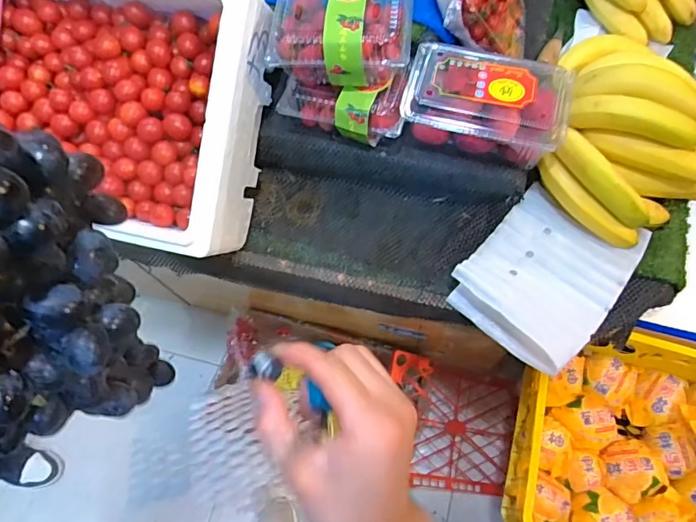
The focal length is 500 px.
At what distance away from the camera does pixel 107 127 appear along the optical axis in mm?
599

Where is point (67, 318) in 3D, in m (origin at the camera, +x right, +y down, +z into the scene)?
(-0.126, 0.026, 0.234)

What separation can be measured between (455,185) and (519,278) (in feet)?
0.463

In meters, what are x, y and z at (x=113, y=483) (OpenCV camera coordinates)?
(-0.633, 0.604, 1.402)

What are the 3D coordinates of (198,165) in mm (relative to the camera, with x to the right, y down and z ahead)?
(-160, -102, 548)

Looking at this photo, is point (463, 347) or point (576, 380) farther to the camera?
point (463, 347)

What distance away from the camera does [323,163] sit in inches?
25.26

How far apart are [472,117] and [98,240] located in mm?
424

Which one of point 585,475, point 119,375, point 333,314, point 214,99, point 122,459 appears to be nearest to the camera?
point 119,375

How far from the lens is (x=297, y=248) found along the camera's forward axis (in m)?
0.647

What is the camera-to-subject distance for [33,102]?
0.616 metres

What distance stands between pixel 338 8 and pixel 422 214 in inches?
10.28

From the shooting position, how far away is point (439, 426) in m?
1.254

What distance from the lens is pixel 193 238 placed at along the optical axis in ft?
1.842

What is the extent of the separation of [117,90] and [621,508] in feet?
3.398

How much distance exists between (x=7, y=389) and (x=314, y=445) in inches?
5.72

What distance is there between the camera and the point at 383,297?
0.615m

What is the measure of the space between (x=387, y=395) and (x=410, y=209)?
0.400 m

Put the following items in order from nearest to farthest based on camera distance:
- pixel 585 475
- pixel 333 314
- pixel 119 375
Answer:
pixel 119 375
pixel 585 475
pixel 333 314

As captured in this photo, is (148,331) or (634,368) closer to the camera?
(634,368)

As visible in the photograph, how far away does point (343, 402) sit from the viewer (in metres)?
0.268

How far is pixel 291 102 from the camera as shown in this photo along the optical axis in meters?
0.609

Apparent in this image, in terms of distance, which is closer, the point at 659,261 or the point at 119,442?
the point at 659,261
